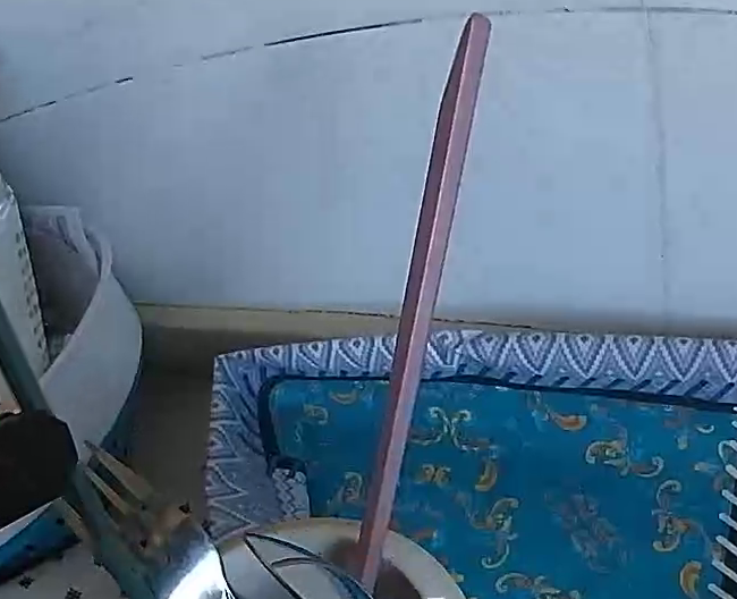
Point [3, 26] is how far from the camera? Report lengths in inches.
10.4 in.

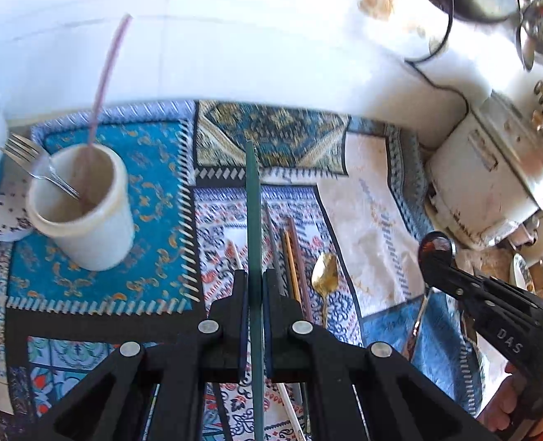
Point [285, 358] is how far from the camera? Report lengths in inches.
2.7 in.

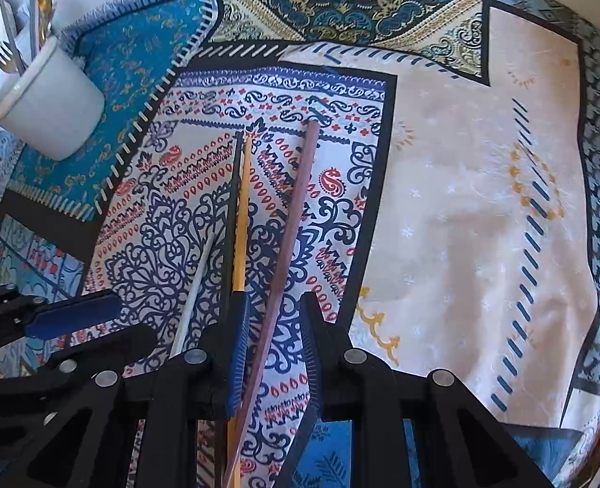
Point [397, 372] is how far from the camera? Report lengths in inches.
3.0 in.

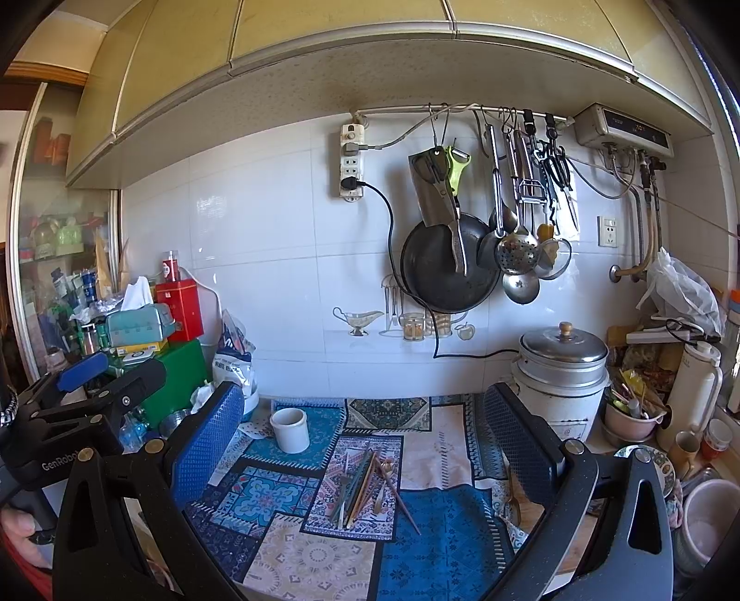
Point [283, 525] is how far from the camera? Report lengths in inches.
16.2 in.

